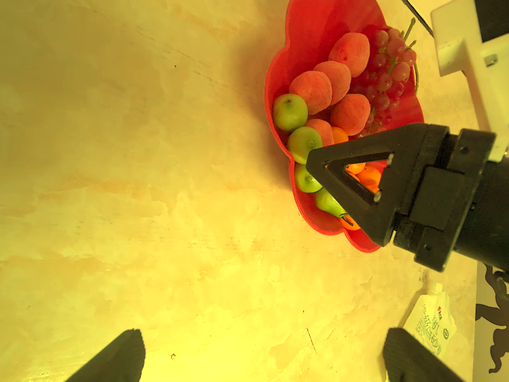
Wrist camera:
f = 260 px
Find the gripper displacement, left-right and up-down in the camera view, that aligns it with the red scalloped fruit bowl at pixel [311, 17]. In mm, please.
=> Right 51 millimeters and up 124 millimeters
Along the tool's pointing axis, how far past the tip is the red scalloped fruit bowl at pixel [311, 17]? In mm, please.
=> 226 millimeters
